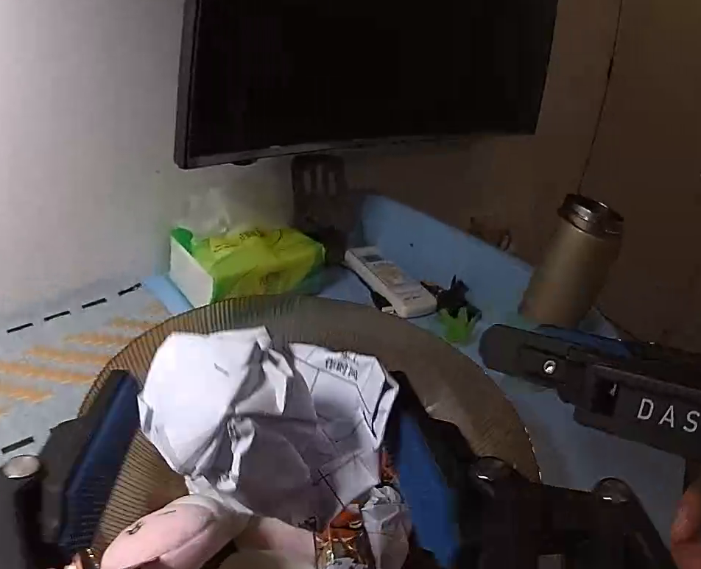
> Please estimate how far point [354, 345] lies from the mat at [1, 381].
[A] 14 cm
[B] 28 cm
B
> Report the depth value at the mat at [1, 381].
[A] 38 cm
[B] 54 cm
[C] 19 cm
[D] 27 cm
D
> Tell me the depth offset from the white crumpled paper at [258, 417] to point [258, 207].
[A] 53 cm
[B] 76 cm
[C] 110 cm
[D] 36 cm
D
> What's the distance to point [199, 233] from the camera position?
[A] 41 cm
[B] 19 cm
A
